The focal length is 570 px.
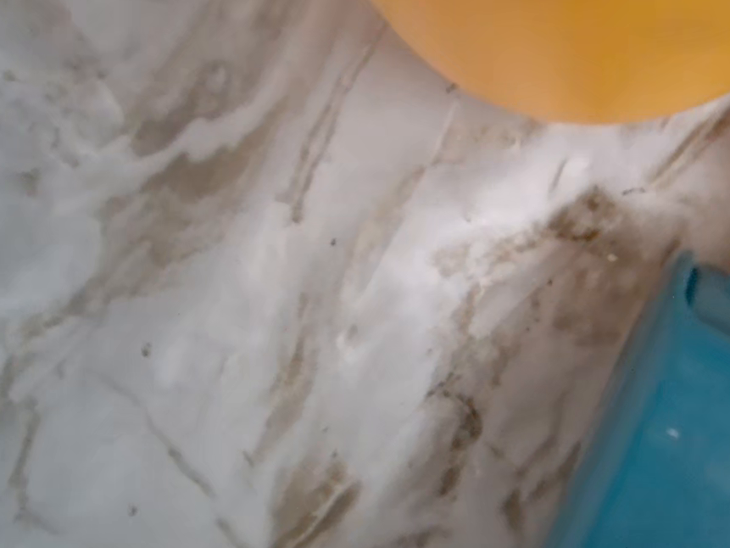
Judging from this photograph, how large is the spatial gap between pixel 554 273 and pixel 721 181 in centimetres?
3.0

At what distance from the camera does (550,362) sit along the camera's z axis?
9.2 cm

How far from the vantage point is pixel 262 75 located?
117 millimetres

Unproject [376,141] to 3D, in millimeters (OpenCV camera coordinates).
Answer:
(3, -21, 108)

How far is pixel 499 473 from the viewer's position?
3.67 inches

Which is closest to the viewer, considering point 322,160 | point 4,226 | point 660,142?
point 660,142

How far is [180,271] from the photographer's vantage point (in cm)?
12.0

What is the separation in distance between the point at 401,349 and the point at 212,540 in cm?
5.0

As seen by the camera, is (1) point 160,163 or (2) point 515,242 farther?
(1) point 160,163

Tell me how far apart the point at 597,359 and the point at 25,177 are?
11.4 cm

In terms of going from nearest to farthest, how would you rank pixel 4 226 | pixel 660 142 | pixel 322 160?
pixel 660 142 → pixel 322 160 → pixel 4 226

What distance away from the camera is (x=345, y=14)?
4.42 inches

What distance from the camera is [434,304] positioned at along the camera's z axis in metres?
0.101

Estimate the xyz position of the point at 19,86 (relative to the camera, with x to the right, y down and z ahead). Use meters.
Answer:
(-0.063, -0.032, 0.136)

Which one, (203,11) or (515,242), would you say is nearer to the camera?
(515,242)

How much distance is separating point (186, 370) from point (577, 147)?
81 mm

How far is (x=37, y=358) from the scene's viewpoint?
130 millimetres

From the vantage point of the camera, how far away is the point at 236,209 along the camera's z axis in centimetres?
11.7

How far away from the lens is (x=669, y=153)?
88mm

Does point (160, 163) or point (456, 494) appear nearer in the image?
point (456, 494)

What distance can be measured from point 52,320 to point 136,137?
3.7cm

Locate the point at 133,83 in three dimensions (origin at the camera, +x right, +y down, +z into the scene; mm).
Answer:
(-40, -32, 127)

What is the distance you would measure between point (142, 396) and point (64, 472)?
22 mm
